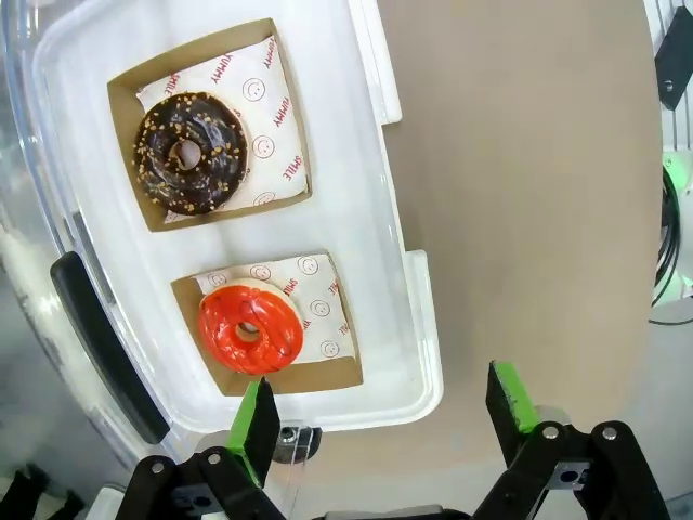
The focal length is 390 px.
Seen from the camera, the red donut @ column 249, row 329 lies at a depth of 32.6 cm.
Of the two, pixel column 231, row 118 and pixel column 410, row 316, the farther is pixel column 410, row 316.
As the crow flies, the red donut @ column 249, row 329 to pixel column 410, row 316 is 13.7 cm.
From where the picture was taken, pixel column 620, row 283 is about 31.8 cm away.
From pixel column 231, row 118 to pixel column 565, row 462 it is 27.1 cm.
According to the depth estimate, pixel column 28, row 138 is 27.1 cm from the camera.
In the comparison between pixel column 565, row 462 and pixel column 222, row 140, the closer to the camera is pixel column 565, row 462.
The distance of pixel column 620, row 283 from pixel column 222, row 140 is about 37.5 cm.
